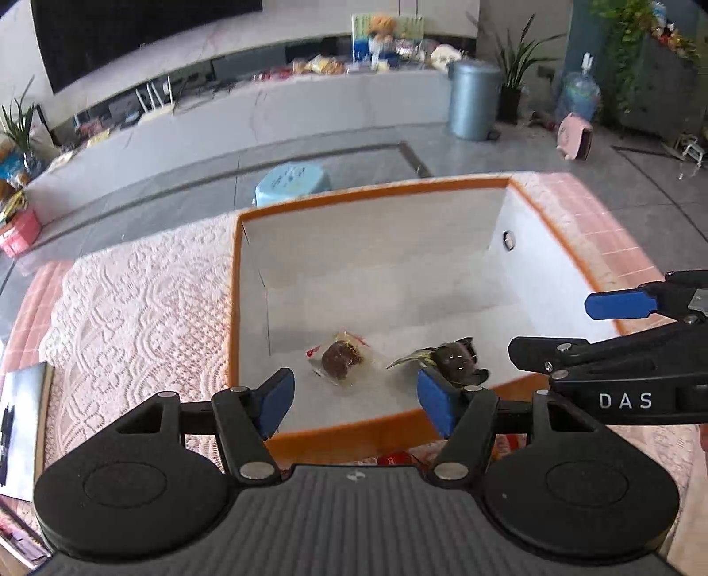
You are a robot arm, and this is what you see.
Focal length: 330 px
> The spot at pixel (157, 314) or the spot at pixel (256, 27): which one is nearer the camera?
The spot at pixel (157, 314)
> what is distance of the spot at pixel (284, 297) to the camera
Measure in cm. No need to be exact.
37 cm
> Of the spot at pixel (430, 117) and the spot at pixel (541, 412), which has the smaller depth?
The spot at pixel (541, 412)
